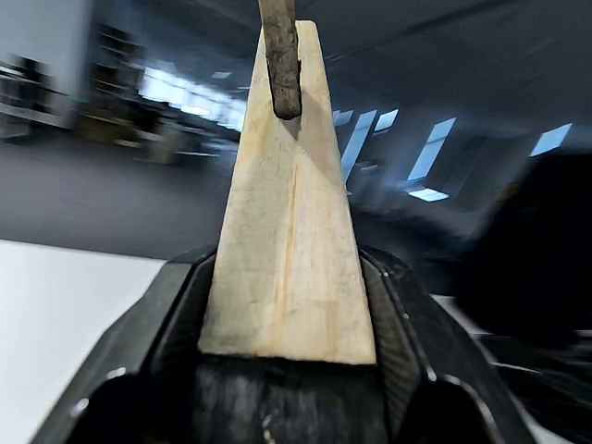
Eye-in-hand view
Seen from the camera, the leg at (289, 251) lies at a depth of 8 cm.
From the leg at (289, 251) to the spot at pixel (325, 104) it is 6 cm.
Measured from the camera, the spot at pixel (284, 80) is 10 cm away.
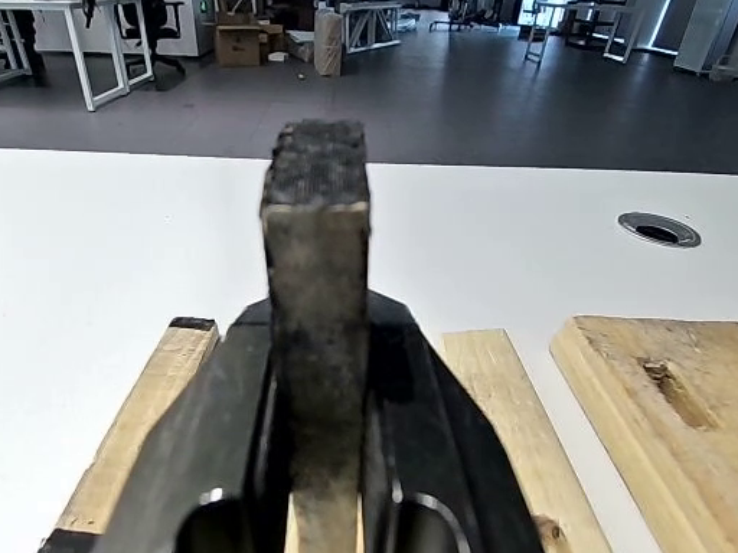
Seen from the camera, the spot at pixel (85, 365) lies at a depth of 21 cm.
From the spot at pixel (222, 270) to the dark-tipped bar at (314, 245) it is 24 cm.
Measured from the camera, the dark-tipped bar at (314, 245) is 5 cm away.
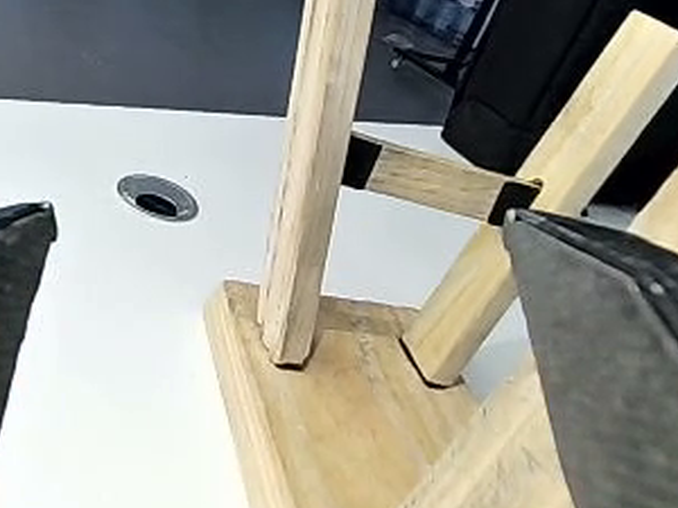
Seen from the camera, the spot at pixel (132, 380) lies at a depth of 32 cm.
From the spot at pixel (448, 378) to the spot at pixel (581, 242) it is 30 cm.
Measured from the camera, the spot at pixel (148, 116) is 57 cm away.
